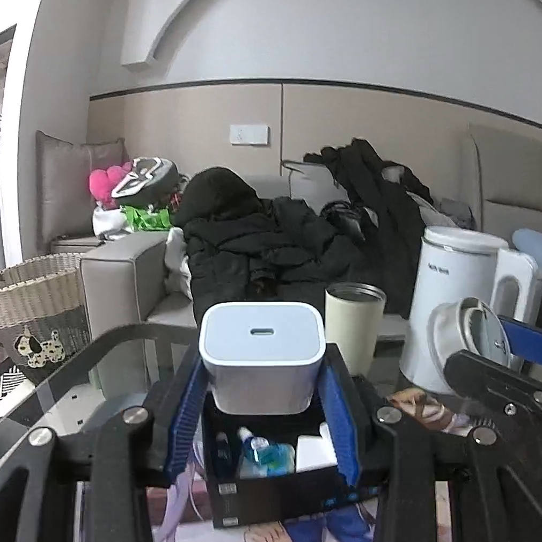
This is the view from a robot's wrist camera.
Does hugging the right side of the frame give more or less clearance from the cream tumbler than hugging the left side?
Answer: less
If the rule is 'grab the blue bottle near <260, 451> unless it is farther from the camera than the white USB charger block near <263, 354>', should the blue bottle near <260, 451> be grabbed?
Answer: no
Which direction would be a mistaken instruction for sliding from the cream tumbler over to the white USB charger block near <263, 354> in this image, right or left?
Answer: right
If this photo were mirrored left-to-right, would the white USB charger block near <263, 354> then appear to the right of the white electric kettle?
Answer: yes
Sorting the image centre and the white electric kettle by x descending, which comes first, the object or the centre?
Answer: the object
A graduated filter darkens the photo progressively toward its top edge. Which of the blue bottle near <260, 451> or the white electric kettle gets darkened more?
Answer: the white electric kettle
